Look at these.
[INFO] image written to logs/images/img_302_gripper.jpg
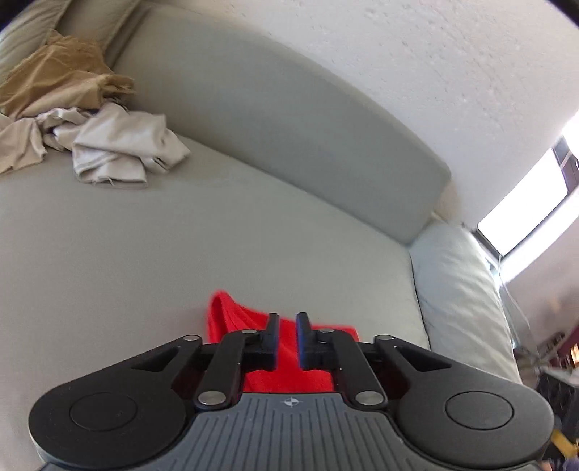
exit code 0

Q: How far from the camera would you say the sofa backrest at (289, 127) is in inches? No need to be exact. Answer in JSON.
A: {"result_in": 20}
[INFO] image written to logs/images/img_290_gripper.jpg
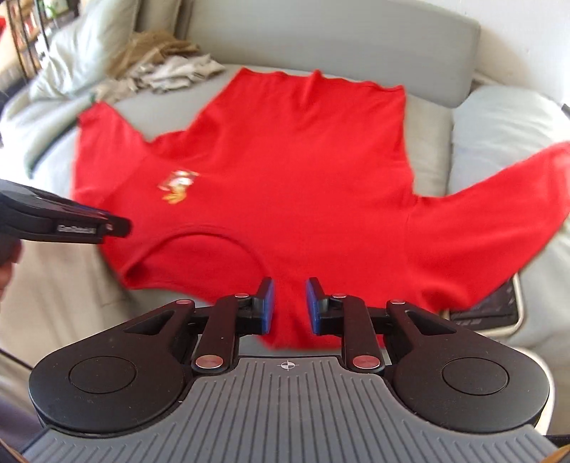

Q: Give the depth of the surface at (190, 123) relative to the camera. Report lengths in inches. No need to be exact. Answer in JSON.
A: {"result_in": 15}
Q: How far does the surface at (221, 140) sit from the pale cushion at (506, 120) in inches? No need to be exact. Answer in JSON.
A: {"result_in": 20}
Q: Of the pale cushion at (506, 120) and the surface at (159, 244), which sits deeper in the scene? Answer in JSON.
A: {"result": "pale cushion at (506, 120)"}
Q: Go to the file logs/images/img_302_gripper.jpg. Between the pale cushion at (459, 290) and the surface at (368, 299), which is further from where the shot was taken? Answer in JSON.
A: {"result": "pale cushion at (459, 290)"}
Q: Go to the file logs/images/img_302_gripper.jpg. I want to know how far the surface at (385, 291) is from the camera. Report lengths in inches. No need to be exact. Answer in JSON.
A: {"result_in": 19}
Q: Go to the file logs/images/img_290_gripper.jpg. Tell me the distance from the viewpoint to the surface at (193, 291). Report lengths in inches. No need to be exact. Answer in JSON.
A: {"result_in": 8}
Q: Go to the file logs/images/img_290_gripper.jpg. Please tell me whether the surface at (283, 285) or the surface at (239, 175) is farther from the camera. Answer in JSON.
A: {"result": "surface at (239, 175)"}
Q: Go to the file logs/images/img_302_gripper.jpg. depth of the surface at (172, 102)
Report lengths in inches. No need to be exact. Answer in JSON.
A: {"result_in": 18}
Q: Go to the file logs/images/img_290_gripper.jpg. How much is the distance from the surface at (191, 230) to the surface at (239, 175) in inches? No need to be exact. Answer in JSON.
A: {"result_in": 4}
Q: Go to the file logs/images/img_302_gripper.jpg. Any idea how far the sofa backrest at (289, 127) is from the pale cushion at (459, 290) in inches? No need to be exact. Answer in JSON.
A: {"result_in": 21}
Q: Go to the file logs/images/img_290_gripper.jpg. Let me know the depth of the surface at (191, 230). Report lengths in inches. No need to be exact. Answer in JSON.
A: {"result_in": 9}
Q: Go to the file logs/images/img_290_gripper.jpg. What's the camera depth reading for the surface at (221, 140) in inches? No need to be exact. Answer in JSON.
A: {"result_in": 14}
